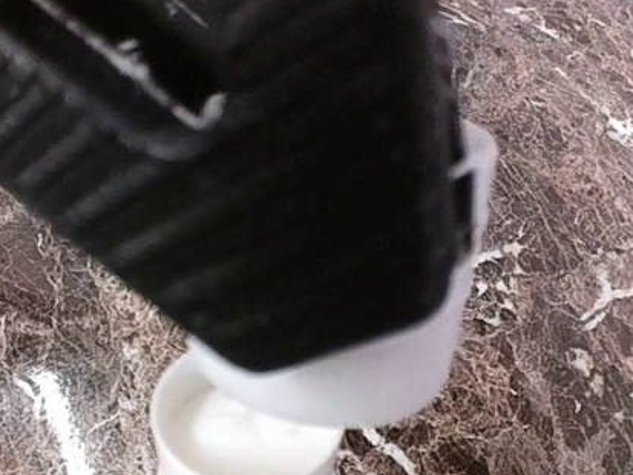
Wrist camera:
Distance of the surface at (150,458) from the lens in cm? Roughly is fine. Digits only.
21
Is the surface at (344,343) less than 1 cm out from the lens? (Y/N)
N.
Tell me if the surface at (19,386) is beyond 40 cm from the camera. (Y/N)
N.
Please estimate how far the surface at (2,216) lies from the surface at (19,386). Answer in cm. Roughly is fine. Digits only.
10
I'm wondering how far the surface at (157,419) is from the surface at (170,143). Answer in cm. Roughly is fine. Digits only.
4
